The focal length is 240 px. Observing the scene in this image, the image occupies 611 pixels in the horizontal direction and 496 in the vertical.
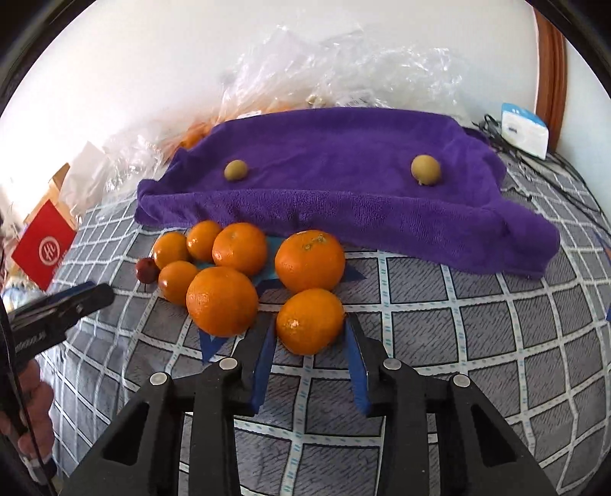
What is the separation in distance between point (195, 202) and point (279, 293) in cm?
10.8

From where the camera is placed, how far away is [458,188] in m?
0.175

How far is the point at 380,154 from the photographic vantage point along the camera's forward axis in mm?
226

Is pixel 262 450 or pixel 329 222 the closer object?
pixel 262 450

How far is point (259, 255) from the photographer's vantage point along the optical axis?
149 millimetres

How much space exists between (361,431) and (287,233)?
0.135 meters

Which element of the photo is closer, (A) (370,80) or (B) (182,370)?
(B) (182,370)

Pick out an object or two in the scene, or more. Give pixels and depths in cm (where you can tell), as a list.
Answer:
- blue-and-white box [525,128]
- purple towel [344,168]: 21.7 cm
- oranges [241,278]: 12.6 cm
- red packet [44,244]

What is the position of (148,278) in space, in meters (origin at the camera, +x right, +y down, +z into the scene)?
(-0.134, 0.015, 0.161)

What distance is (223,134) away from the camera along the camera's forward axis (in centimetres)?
29.5

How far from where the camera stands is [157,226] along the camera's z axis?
0.724 ft

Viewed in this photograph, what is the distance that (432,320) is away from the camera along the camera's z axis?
116 mm

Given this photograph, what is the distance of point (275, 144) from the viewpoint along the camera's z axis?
0.931ft

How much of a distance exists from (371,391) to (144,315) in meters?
0.171

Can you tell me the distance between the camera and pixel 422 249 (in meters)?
0.138

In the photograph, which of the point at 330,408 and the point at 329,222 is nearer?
the point at 330,408

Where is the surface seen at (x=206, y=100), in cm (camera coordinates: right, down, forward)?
(-22.4, -34.4, 38.7)

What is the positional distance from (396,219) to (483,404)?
11.1cm
